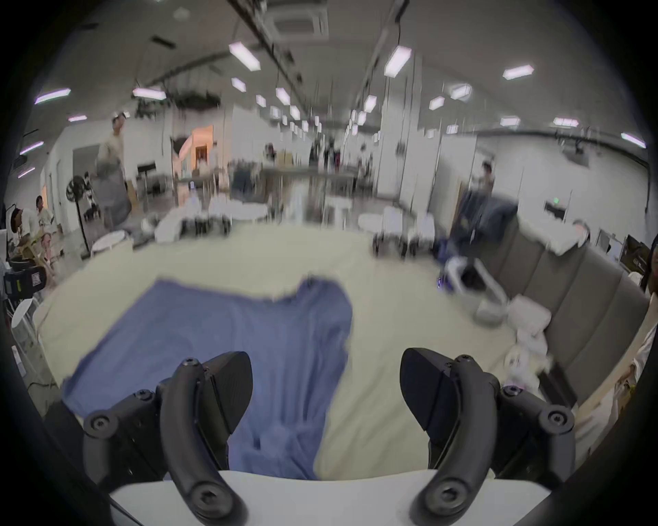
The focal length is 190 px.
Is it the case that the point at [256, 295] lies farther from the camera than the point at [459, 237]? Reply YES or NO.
NO

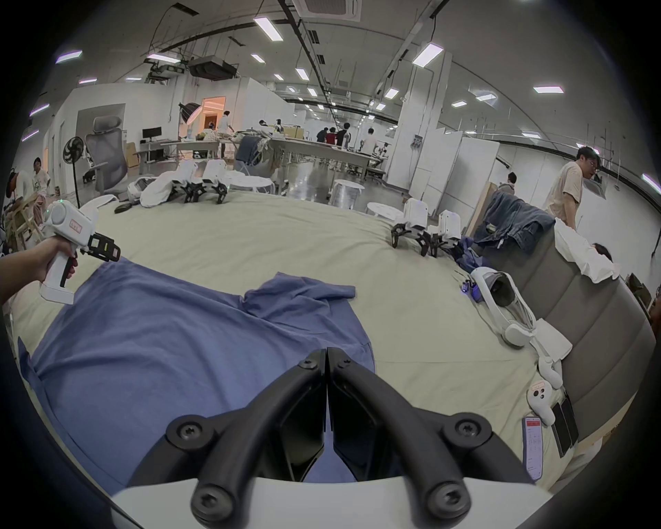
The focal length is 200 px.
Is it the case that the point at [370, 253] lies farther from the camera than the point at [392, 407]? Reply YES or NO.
YES

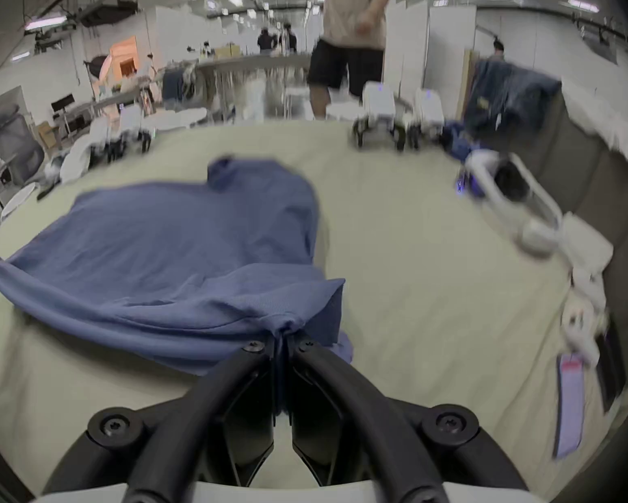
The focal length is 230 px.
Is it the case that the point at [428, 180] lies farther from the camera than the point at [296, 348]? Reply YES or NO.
YES

